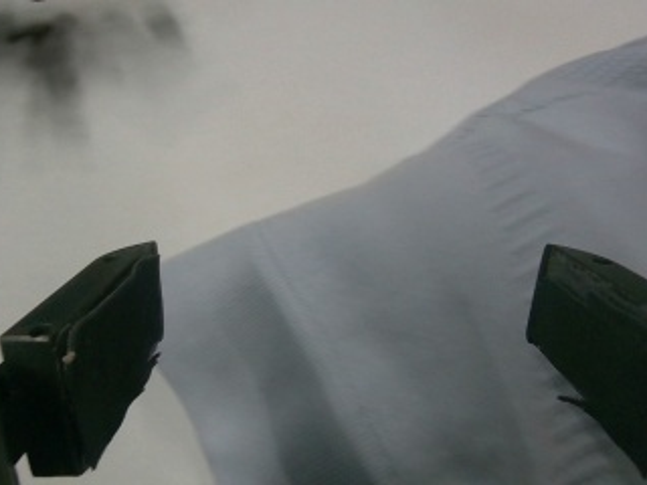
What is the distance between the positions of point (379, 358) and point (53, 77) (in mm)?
313

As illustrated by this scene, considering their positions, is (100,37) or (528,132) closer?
(528,132)

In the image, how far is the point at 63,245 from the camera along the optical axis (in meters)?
0.219

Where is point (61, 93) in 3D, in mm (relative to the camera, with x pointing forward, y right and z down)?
(297, -184, -104)

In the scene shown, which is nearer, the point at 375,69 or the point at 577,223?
the point at 577,223

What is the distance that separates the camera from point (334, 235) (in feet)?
0.573

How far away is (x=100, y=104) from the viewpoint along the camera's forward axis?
0.939ft

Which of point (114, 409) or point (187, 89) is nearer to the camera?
point (114, 409)

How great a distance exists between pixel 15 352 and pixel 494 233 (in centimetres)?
15.7

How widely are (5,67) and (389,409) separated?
1.236ft

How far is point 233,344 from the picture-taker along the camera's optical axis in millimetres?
163

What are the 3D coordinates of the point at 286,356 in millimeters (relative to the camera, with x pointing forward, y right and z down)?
(156, -13, 41)

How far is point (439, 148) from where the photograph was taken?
0.640 ft

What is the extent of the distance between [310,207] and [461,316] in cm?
7.2

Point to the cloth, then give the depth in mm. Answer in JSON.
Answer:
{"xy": [480, 304], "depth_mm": 157}

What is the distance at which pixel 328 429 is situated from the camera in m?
0.144

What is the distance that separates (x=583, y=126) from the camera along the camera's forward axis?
0.649 ft

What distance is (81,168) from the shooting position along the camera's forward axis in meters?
0.251
